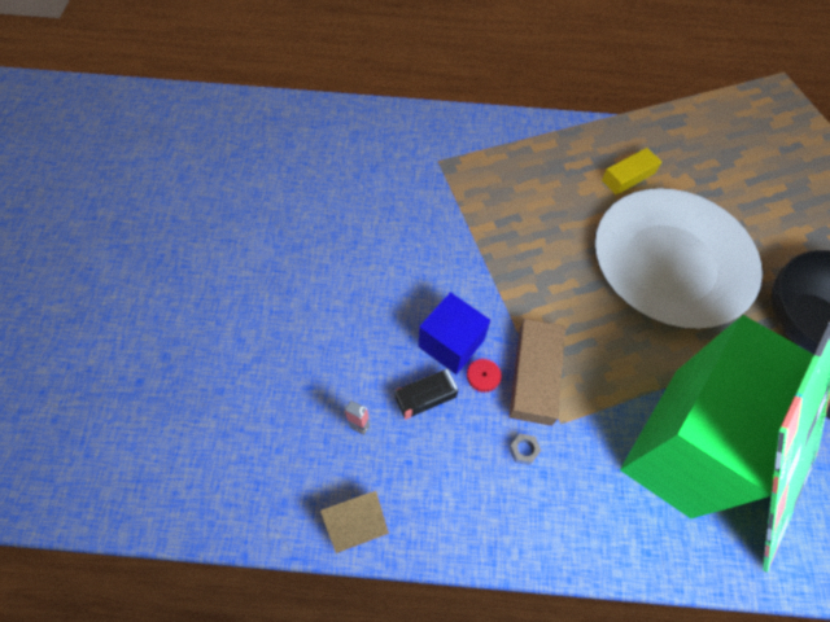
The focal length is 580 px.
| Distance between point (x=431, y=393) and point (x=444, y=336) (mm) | 57 mm |
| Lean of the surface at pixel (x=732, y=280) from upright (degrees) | 64 deg |
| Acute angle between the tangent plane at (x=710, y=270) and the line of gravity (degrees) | 89 deg |
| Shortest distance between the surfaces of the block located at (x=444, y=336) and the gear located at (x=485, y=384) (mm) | 5 mm |
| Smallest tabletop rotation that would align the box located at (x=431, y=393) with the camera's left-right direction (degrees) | 24 deg |
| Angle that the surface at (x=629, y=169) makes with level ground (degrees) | 1 deg |
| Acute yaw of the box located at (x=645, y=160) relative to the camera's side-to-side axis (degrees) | 32 deg |
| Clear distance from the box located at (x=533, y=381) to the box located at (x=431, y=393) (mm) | 55 mm |
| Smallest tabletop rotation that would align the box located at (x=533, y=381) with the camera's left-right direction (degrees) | 79 deg |
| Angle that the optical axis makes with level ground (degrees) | 63 deg |
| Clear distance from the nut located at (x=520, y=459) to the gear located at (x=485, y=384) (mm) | 52 mm |
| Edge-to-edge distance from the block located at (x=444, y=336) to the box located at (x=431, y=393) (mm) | 8 mm |
